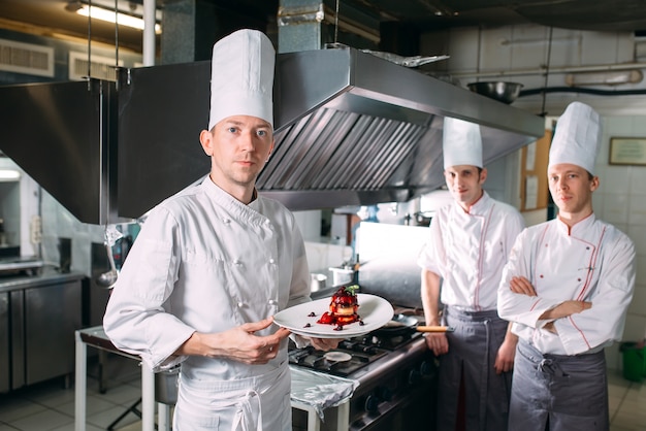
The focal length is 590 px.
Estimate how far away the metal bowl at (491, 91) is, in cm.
339.3
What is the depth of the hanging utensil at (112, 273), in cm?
304.7
